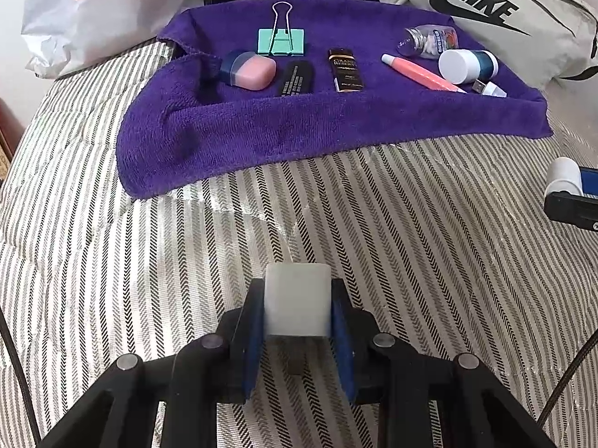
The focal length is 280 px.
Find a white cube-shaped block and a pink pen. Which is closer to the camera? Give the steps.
White cube-shaped block: pixel (296, 289), depth ≈ 10.4 cm
Pink pen: pixel (411, 70), depth ≈ 21.3 cm
Comparison: 10.4 < 21.3
Closer to the camera: white cube-shaped block
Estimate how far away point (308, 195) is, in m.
0.155
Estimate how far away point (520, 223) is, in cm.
15.3
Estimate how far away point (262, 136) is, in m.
0.151
